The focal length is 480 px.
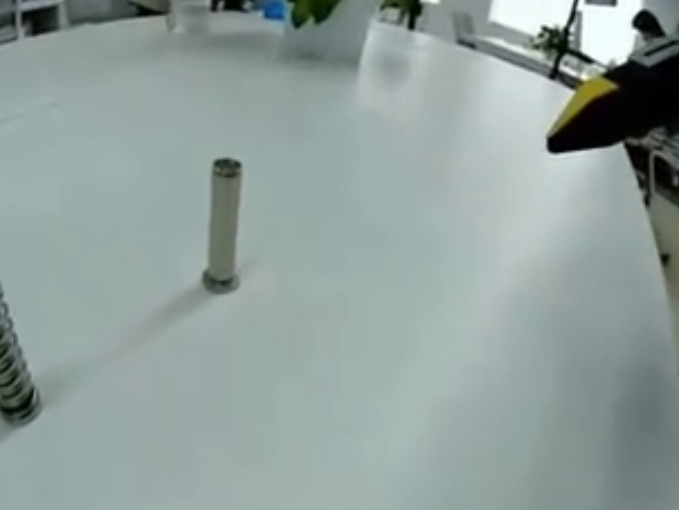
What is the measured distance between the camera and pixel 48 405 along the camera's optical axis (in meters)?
0.135

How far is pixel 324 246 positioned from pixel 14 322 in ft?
0.518

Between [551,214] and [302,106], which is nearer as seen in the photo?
[551,214]

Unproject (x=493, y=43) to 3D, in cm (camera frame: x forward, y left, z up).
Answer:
(305.1, -113.2, 153.4)

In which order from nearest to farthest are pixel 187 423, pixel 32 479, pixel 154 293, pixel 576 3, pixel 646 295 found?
pixel 32 479
pixel 187 423
pixel 154 293
pixel 646 295
pixel 576 3

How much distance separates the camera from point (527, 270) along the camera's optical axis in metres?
0.283

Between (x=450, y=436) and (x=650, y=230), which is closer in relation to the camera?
(x=450, y=436)

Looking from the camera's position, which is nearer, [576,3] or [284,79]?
[284,79]

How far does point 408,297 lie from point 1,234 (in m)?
0.219

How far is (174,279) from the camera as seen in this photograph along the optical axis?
205 mm

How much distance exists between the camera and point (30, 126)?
13.76 inches

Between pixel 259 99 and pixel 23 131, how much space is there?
0.234 metres

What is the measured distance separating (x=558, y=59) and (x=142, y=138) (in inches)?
111.11

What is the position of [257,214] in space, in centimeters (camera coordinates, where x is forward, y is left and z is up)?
(26.8, 4.6, 2.4)

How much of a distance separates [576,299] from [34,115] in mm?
471

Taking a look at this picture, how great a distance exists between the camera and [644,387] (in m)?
0.217

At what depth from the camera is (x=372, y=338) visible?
0.655ft

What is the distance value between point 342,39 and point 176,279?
0.627m

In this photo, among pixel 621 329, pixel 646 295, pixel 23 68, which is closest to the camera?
pixel 621 329

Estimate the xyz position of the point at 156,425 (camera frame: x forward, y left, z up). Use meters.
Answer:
(0.141, 0.060, -0.056)

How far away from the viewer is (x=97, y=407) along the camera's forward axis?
14.0cm

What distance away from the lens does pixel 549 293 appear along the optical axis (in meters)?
0.268

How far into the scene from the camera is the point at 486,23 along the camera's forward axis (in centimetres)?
485.3
